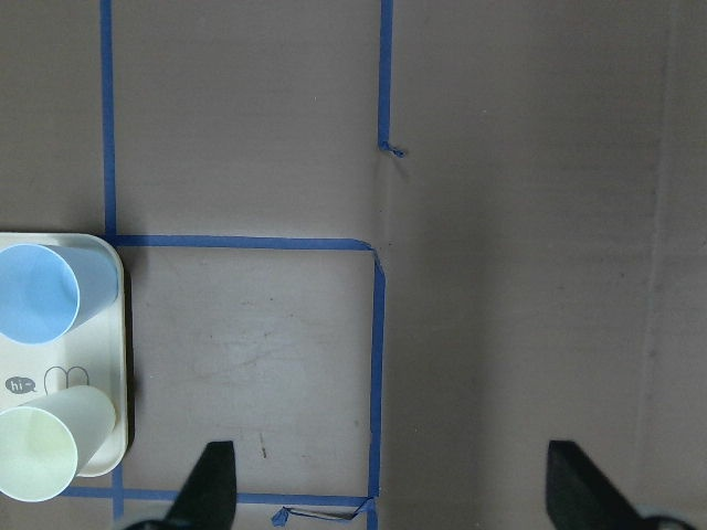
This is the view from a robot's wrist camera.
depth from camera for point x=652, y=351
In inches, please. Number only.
18.0
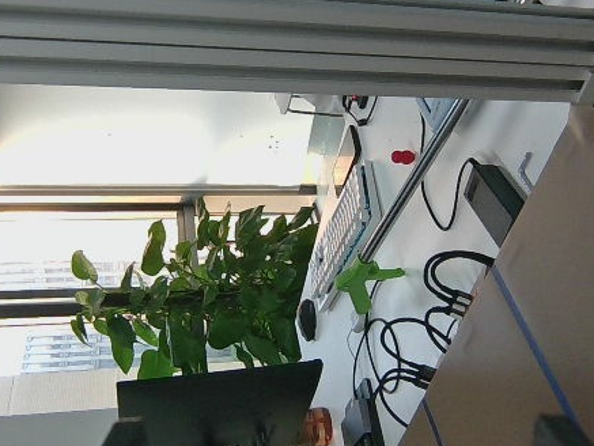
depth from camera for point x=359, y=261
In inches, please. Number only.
37.5
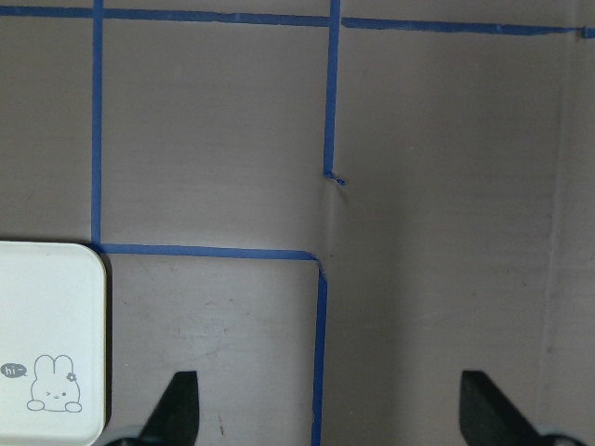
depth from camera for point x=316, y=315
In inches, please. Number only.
18.1
